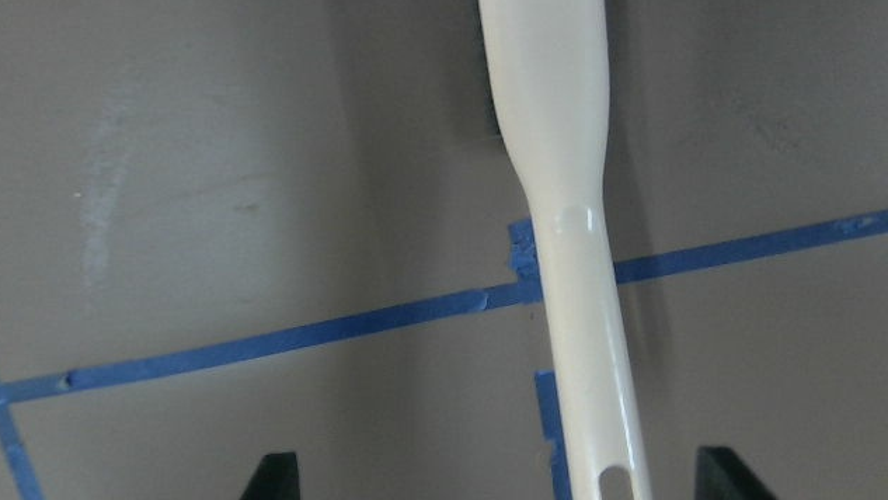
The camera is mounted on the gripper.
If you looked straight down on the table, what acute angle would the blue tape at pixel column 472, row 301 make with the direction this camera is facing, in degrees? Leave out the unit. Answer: 79
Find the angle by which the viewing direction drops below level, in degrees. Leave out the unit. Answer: 75
